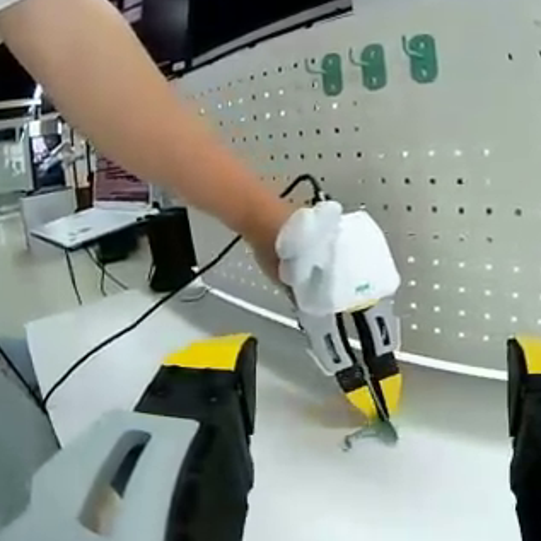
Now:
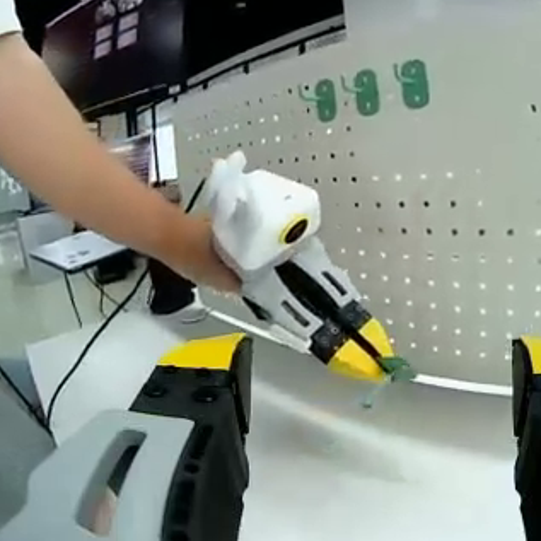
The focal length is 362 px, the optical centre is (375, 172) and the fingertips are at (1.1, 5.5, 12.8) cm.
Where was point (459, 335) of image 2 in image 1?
[463, 317]
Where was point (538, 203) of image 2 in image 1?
out of view
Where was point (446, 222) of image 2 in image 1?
[452, 200]
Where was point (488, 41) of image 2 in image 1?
[499, 17]
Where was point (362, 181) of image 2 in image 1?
[367, 157]
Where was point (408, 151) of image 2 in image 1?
[415, 126]
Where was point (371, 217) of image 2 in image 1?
[376, 194]
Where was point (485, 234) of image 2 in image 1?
[492, 213]
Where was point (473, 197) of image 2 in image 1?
[481, 175]
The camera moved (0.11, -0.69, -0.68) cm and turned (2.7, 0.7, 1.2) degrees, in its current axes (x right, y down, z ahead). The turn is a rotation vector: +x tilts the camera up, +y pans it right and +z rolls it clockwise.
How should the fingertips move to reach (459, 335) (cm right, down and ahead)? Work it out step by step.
Same point in image 1: (463, 317)
Lens distortion: too large to triangulate
Depth ~ 32.9 cm
Right of the camera ~ 8.4 cm
Down from the camera ~ 16.3 cm
From the fingertips = (right, down, depth) - fingertips = (8.4, 16.3, 32.9) - (1.1, 5.5, 12.8) = (7.3, 10.8, 20.1) cm
Between the fingers? no
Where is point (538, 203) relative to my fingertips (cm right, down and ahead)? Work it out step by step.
Same point in image 1: out of view, so can't triangulate
Depth ~ 28.0 cm
Right of the camera ~ 13.6 cm
Down from the camera ~ 2.6 cm
From the fingertips = (right, down, depth) - fingertips = (13.6, 2.6, 28.0) - (1.1, 5.5, 12.8) = (12.5, -2.9, 15.2) cm
Between the fingers? no
